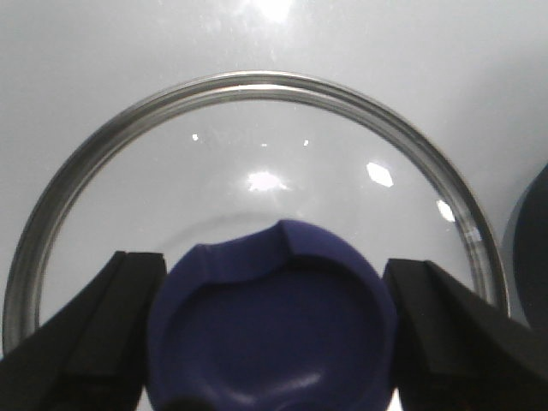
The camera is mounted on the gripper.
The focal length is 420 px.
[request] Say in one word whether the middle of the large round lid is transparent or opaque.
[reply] transparent
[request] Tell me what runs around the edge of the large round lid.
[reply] a silver metal rim
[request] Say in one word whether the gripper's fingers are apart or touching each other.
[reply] apart
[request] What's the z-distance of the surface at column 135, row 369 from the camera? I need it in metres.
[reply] 0.083 m
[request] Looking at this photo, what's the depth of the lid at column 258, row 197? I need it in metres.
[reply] 0.238 m
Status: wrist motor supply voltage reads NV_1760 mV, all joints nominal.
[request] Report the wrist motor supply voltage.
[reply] NV_1760 mV
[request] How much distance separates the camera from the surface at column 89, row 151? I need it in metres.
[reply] 0.150 m
